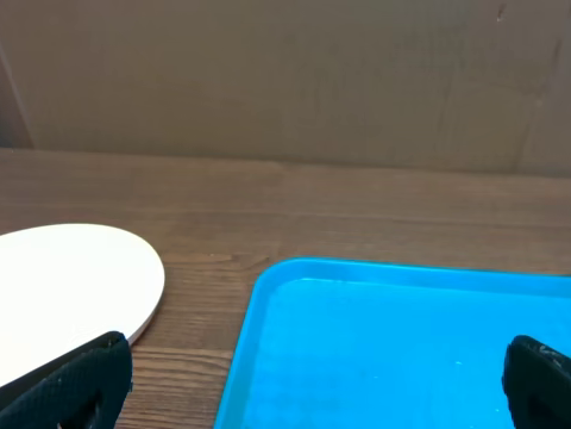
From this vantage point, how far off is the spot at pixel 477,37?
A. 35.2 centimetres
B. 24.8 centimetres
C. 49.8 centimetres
C
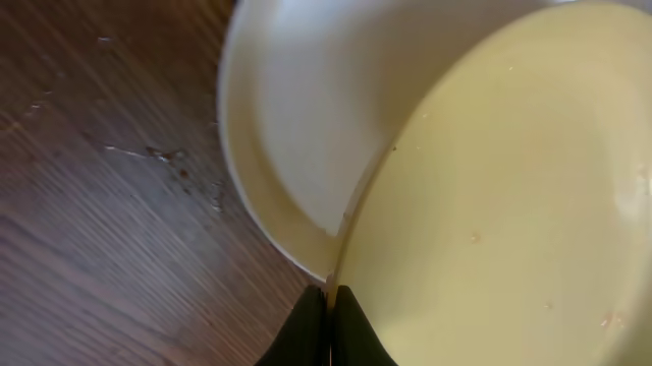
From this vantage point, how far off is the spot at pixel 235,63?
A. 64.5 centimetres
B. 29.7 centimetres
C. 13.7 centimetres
C
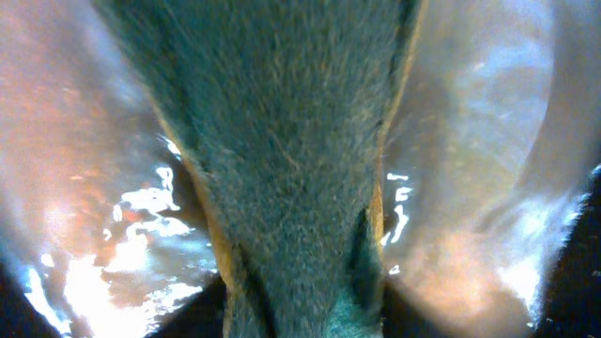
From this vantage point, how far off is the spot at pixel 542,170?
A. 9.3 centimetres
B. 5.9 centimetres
A
